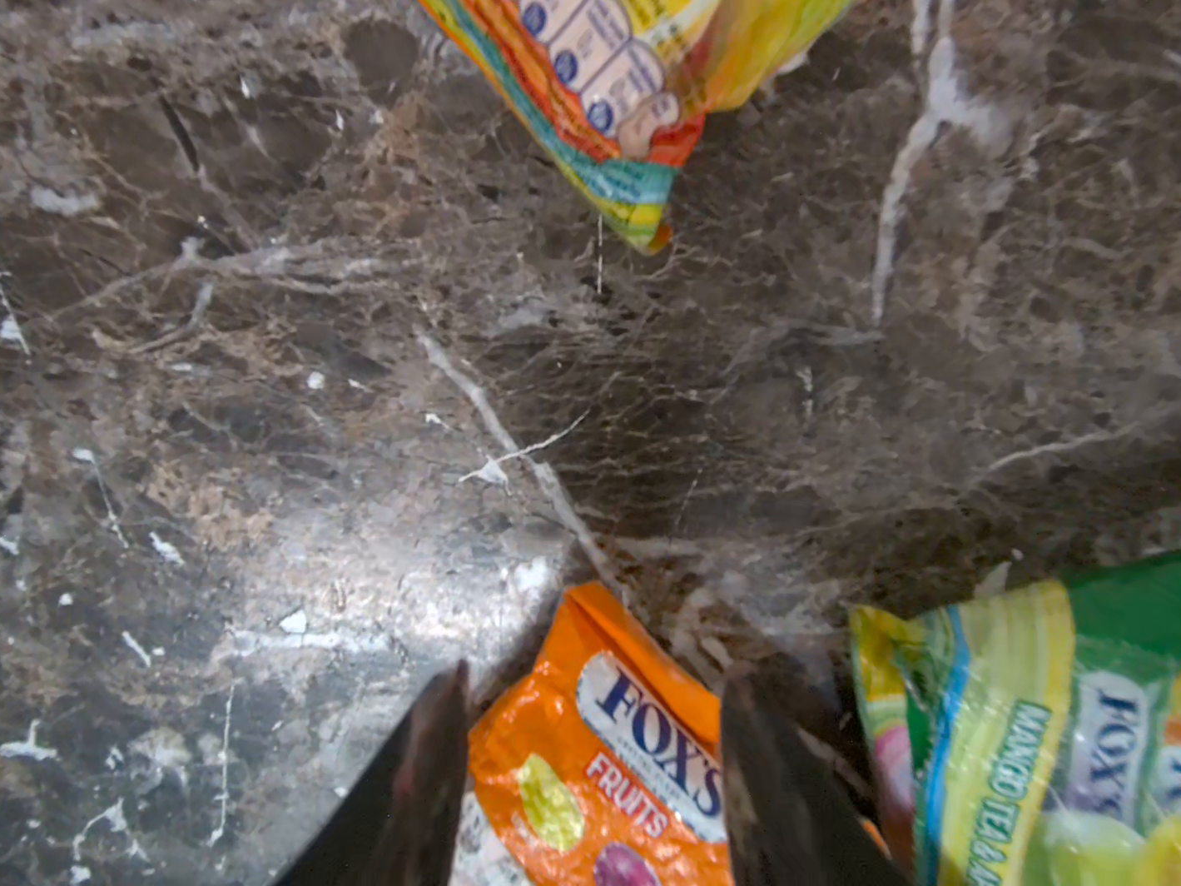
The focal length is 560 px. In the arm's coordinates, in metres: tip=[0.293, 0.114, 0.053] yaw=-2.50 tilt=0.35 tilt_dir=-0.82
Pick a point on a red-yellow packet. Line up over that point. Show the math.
Red-yellow packet: pixel (596, 800)
Spot straight below the gripper: (592, 598)
Gap right in the picture ≈ 0.001 m
Gap up in the picture ≈ -0.033 m
Picture right, in the arm's axes = (cos(yaw), sin(yaw)) = (cos(-2.50), sin(-2.50)) = (-0.801, -0.598)
Picture up, in the arm's axes = (-sin(yaw), cos(yaw)) = (0.598, -0.801)
Move = gap right × picture right + gap up × picture up = 0.001 × (-0.801, -0.598) + (-0.033) × (0.598, -0.801) = (-0.021, 0.026) m
Target = tip + move = (0.293, 0.114) + (-0.021, 0.026) = (0.272, 0.140) m
Distance to move = √((-0.021)² + 0.026²) = 0.033 m
Lined up before the move (within 0.02 m)? 0.033 ≥ 0.02, so no
